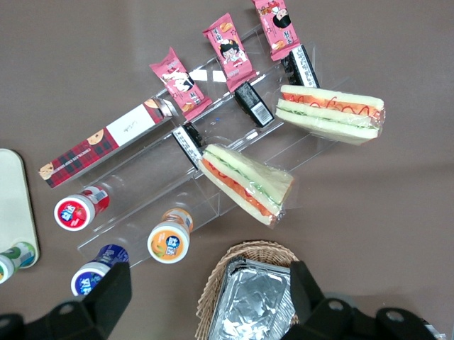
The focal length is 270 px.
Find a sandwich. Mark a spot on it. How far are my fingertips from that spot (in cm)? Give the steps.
Where the fingertips would meet: at (212, 264), depth ≈ 15.5 cm
Sandwich: at (259, 187), depth ≈ 34.8 cm
Forward = object depth - fingertip depth = 34.8 - 15.5 = 19.3 cm
Right of the fingertips ≈ 4.7 cm
Down from the fingertips ≈ -3.2 cm
Distance = sqrt(forward^2 + right^2 + down^2) = sqrt(19.3^2 + 4.7^2 + (-3.2)^2) = 20.1 cm
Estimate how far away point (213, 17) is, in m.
0.53
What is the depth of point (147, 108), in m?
0.45
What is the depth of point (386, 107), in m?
0.56
